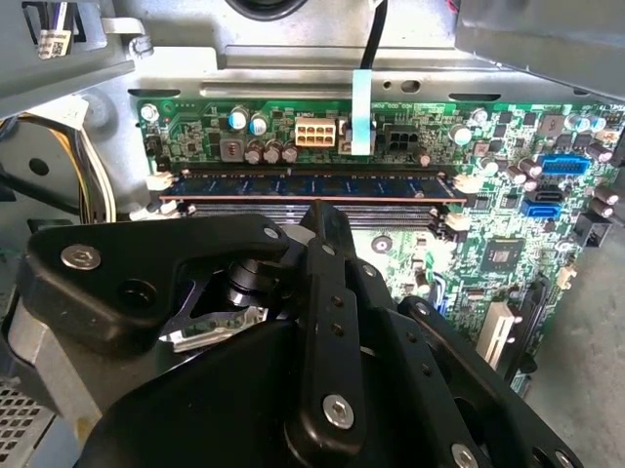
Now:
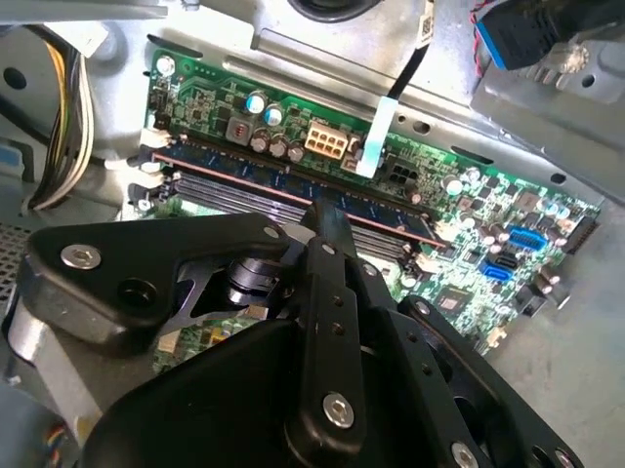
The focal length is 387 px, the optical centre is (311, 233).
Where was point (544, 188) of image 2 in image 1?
[567, 105]
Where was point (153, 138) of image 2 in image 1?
[158, 182]
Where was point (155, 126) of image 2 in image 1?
[158, 170]
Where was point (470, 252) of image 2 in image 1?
[505, 196]
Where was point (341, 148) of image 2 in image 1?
[331, 135]
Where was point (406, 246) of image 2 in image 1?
[433, 210]
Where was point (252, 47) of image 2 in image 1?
[219, 67]
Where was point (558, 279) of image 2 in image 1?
[616, 198]
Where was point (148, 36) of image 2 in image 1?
[129, 91]
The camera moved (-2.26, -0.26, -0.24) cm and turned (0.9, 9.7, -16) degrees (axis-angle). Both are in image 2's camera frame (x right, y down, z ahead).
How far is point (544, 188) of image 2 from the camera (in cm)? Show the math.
Match in image 1: (567, 105)
Lens distortion: small
With the camera's turn undone = (567, 105) rotated by (-0.9, -9.7, 16) degrees = (503, 183)
Parallax in x = 503 - 544 = -41 px
Pixels from centre = 503 - 311 = 192 px
Depth = (focal length · move right - pixels from centre · move ahead) / parallax = (387 · (-2.26) - 192 · (-0.24)) / (-41) = (-874.62 - (-46.08)) / (-41) = -828.54 / (-41) = 20.2 cm
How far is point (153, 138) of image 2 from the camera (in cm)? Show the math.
Match in image 1: (158, 182)
Lens distortion: small
With the camera's turn undone = (158, 182) rotated by (-0.9, -9.7, 16) degrees = (99, 131)
Parallax in x = 99 - 153 = -54 px
Pixels from centre = 99 - 311 = -212 px
Depth = (focal length · move right - pixels from centre · move ahead) / parallax = (387 · (-2.26) - (-212) · (-0.24)) / (-54) = (-874.62 - 50.88) / (-54) = -925.5 / (-54) = 17.1 cm
